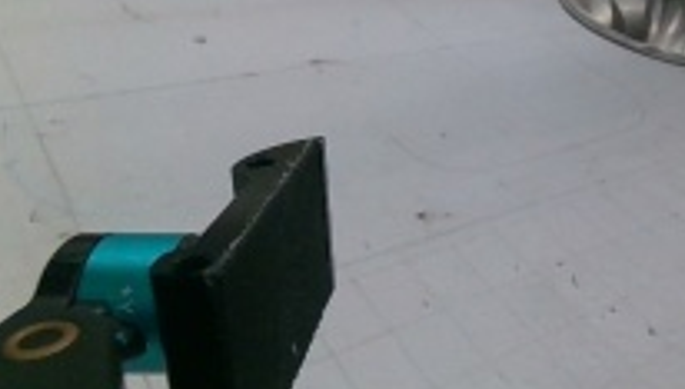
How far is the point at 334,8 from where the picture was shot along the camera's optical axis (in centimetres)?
40.6

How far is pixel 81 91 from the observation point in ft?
1.020

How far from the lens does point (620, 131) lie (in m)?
0.330

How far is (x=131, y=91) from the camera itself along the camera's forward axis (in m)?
0.315

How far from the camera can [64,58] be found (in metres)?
0.330

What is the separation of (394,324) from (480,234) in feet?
0.185

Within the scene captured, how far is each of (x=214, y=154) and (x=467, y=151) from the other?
0.101 metres

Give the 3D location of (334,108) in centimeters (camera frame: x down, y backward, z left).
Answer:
(-3.8, -32.0, 0.3)

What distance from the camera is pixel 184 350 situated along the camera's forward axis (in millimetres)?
76

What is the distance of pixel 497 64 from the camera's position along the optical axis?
37.2 centimetres

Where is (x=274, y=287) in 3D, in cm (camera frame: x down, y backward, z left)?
(1.1, -8.8, 0.7)

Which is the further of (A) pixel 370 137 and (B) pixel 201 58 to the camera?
(B) pixel 201 58

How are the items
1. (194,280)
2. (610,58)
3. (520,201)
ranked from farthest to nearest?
1. (610,58)
2. (520,201)
3. (194,280)

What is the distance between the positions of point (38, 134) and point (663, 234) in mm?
238

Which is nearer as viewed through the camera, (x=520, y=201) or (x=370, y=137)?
(x=520, y=201)

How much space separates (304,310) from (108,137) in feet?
0.687

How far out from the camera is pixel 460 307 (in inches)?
9.10

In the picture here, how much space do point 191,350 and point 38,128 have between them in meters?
0.236

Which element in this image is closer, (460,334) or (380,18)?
(460,334)

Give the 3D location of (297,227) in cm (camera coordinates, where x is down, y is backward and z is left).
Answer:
(0.4, -9.6, 0.5)

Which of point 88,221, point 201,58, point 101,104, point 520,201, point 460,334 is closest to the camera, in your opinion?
point 460,334

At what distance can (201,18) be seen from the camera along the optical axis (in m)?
0.376

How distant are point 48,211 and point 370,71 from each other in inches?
6.24
